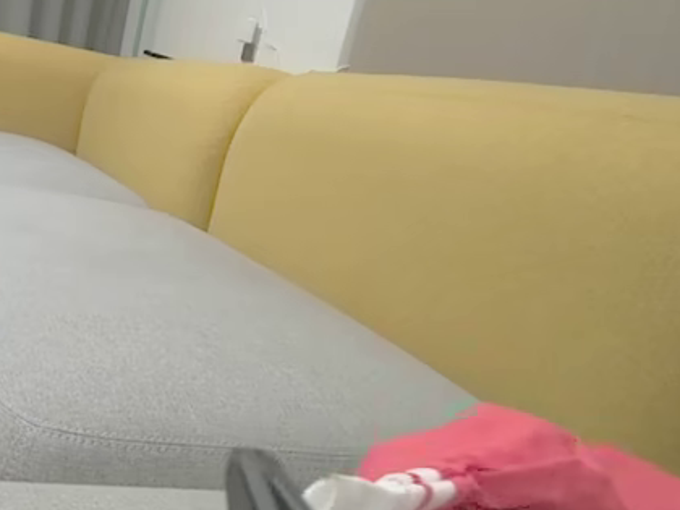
Query: Please tell me the depth of point (67, 221) as seen from the camera.
Result: 116 centimetres
Query: Is point (525, 89) less than 60 centimetres from the camera?
Result: no
Query: What's the spatial distance between point (67, 221) and point (395, 467)?
Result: 98 centimetres
Query: how much behind point (395, 467) is point (337, 340)
Result: 61 centimetres
Query: Can you tell how far point (259, 243) is from the camera?
Result: 150 centimetres
Query: depth check: point (517, 501) vs point (175, 332), which is farther
Result: point (175, 332)
